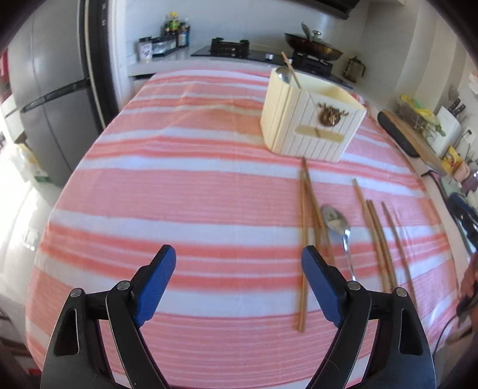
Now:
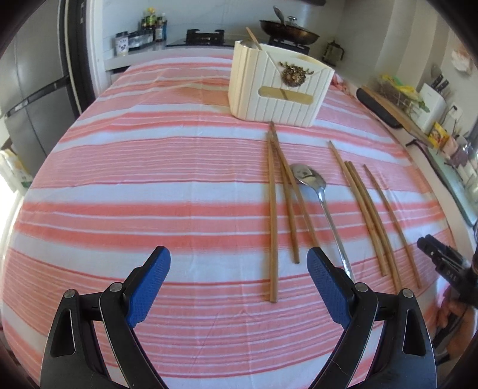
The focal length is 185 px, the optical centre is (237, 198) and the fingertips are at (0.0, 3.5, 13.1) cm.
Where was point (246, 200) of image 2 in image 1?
[283, 243]
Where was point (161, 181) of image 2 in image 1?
[204, 222]
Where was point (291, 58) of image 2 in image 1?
[329, 98]
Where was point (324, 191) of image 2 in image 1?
[347, 233]
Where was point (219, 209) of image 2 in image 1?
[261, 251]
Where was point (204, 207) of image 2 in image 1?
[247, 250]
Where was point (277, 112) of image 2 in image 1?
[309, 149]
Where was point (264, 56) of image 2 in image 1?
[305, 97]
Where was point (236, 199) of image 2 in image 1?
[275, 242]
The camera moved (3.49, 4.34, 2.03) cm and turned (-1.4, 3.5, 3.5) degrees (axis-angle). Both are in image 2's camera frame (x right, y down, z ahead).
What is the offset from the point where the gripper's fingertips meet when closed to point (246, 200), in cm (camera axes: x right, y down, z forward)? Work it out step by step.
Same point in image 1: (283, 243)
Lens distortion: too large to triangulate
Depth ≈ 19.1 cm
Right of the camera = (x − centre x) × depth ÷ focal length = (246 − 237) × 19.1 ÷ 185 = 0.9 cm
Down from the camera = (y − centre y) × depth ÷ focal length = (200 − 198) × 19.1 ÷ 185 = 0.2 cm
From the fingertips = (right, down, depth) − fingertips = (0.9, 0.2, 19.1) − (0.0, 3.5, 13.1) = (0.9, -3.3, 6.0) cm
Between the fingers? no
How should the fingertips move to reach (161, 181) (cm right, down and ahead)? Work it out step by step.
Same point in image 1: (204, 222)
Lens distortion: small
Corrected for the turn = (204, 222) rotated by (1.4, -3.5, -3.5) degrees = (194, 220)
Disparity in y = 220 − 181 = 39 px
Pixels from centre = 220 − 198 = 22 px
Depth = (focal length × move down − pixels from centre × move ahead) ÷ disparity = (185 × 4.34 − 22 × 2.03) ÷ 39 = (802.9 − 44.66) ÷ 39 = 758.24 ÷ 39 = 19.4 cm
Right of the camera ≈ -8.5 cm
Down from the camera ≈ -1.9 cm
From the fingertips = (right, down, depth) − fingertips = (-8.5, -1.9, 19.4) − (0.0, 3.5, 13.1) = (-8.5, -5.4, 6.3) cm
Between the fingers? no
